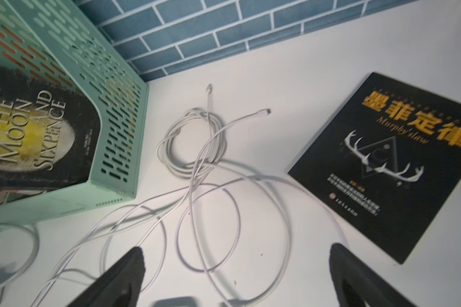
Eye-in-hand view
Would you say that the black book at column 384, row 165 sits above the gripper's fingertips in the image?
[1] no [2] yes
2

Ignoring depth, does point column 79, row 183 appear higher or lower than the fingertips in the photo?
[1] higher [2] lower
1

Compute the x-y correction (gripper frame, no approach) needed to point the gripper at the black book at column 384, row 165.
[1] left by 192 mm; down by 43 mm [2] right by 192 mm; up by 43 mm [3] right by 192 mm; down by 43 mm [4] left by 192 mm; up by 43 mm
3

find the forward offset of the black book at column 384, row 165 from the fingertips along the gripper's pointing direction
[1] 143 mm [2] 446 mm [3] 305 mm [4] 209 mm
1

